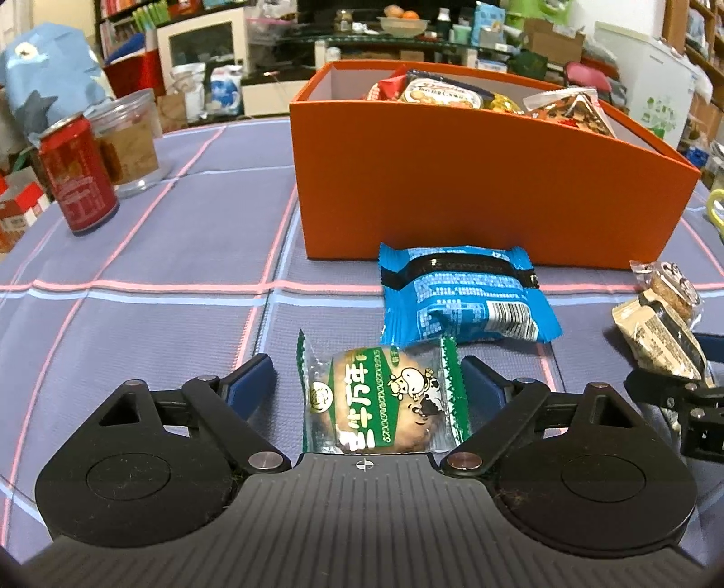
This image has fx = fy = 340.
- Which one is farther, camera-wise: the surface at 523,31 or the surface at 281,175?
- The surface at 523,31.
- Which one is farther, camera-wise: the surface at 442,73 or the surface at 358,393?
- The surface at 442,73.
- Which one is farther, camera-wise: the surface at 83,336 or the surface at 196,92?
- The surface at 196,92.
